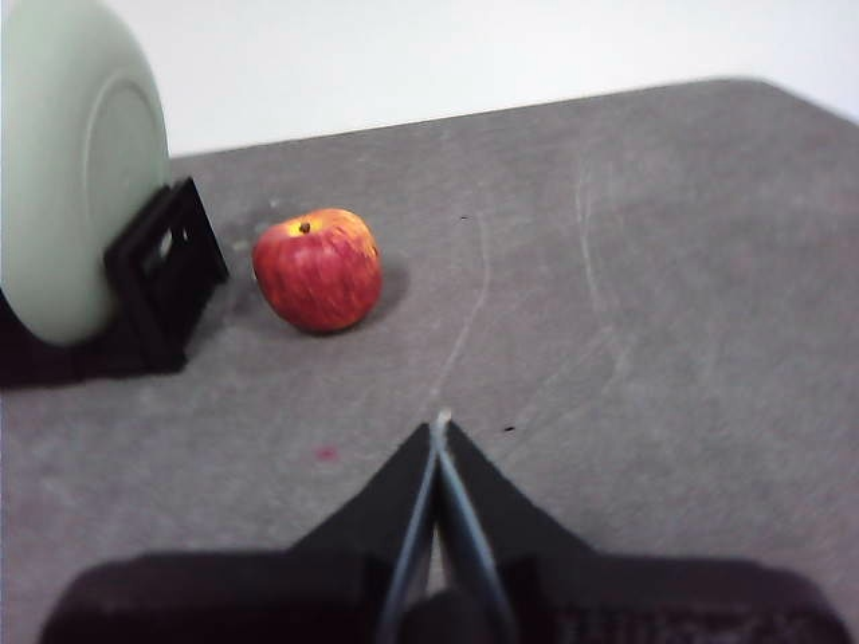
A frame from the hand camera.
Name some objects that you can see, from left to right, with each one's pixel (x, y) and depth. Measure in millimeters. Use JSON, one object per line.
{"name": "pale green plate", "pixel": [85, 136], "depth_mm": 301}
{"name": "red apple", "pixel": [320, 270], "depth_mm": 341}

